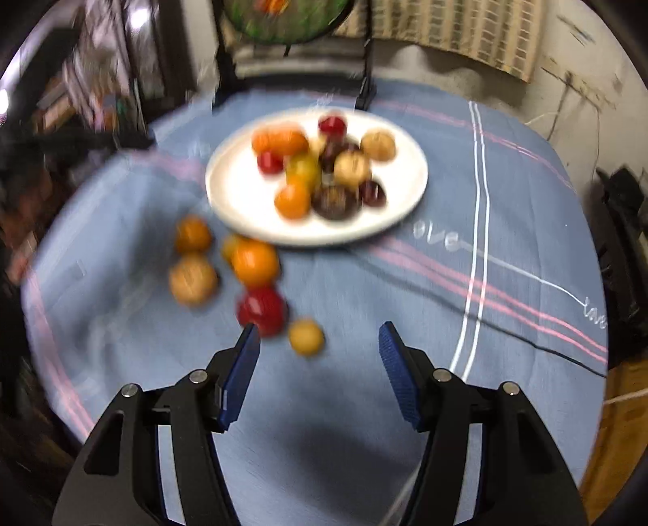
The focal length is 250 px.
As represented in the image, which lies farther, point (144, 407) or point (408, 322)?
point (408, 322)

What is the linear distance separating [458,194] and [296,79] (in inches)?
16.54

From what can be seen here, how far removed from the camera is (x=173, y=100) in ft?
3.661

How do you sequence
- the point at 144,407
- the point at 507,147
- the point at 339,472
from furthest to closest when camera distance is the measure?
1. the point at 507,147
2. the point at 339,472
3. the point at 144,407

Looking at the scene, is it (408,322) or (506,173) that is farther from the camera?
(506,173)

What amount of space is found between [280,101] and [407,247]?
0.421 metres

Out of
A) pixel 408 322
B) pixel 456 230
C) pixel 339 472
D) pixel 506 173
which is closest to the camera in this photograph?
pixel 339 472

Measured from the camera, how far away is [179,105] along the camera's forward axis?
115.7cm

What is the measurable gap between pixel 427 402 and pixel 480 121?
51.6cm

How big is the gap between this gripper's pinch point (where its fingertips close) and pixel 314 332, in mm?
45

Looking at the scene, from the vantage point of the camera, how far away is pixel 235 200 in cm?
26.3

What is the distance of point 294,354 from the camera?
0.590 ft

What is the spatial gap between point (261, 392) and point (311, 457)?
0.201 ft

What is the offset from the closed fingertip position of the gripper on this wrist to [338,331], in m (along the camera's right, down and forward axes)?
(0.013, 0.015, 0.057)

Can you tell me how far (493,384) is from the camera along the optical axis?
0.147 meters

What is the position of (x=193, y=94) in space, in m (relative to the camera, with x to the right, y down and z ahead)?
(-0.835, -1.112, 1.190)

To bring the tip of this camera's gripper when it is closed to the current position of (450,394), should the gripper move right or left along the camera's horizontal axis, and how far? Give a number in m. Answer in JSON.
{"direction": "right", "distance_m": 0.039}

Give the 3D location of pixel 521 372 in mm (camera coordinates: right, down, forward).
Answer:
(172, 93, 146)

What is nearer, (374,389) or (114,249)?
(374,389)

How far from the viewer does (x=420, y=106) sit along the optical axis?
0.387 m

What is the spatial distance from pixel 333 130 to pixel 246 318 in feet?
0.864

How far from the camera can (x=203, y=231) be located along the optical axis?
226mm

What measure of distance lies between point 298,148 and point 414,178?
0.422ft

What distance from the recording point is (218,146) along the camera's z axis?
346 mm

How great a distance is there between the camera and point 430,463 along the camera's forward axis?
39 millimetres

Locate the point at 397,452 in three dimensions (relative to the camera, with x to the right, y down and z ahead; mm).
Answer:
(54, 132, 132)

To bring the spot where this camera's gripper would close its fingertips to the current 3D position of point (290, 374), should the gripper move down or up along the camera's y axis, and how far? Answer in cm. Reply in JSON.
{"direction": "down", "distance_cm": 4.6}
